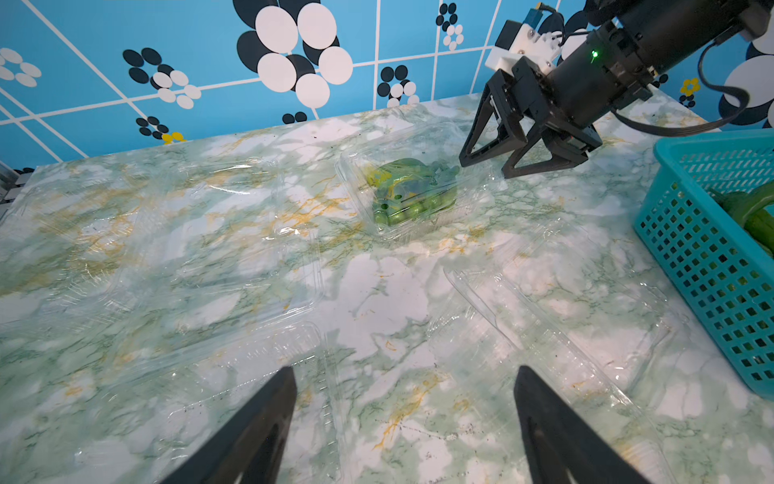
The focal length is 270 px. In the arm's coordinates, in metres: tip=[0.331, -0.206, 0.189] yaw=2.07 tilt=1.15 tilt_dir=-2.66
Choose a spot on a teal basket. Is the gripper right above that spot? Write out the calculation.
Teal basket: pixel (713, 261)
Going straight down, the gripper lands at: (393, 427)
Gap right in the picture: about 0.304 m
Gap up in the picture: about 0.117 m
Picture right, in the arm's axes = (cos(yaw), sin(yaw)) = (cos(2.07), sin(2.07)) = (-0.479, 0.878)
Picture up, in the arm's axes = (-sin(yaw), cos(yaw)) = (-0.878, -0.479)
Move = gap right * picture right + gap up * picture up = 0.304 * (-0.479, 0.878) + 0.117 * (-0.878, -0.479) = (-0.248, 0.211) m
Goal = tip + move = (0.331, -0.206) + (-0.248, 0.211) = (0.083, 0.005) m
Distance to move = sqrt((-0.248)^2 + 0.211^2) = 0.326 m
Lined up (within 0.02 m)? 0.326 >= 0.02, so no
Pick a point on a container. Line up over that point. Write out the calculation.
Container: pixel (412, 192)
Going straight down, the gripper lands at: (393, 427)
Gap right in the picture: about 0.020 m
Gap up in the picture: about 0.223 m
Picture right, in the arm's axes = (cos(yaw), sin(yaw)) = (cos(2.07), sin(2.07)) = (-0.479, 0.878)
Picture up, in the arm's axes = (-sin(yaw), cos(yaw)) = (-0.878, -0.479)
Move = gap right * picture right + gap up * picture up = 0.020 * (-0.479, 0.878) + 0.223 * (-0.878, -0.479) = (-0.205, -0.089) m
Goal = tip + move = (0.331, -0.206) + (-0.205, -0.089) = (0.126, -0.295) m
Distance to move = sqrt((-0.205)^2 + (-0.089)^2) = 0.223 m
Lined up before moving (within 0.02 m)? 0.223 >= 0.02, so no
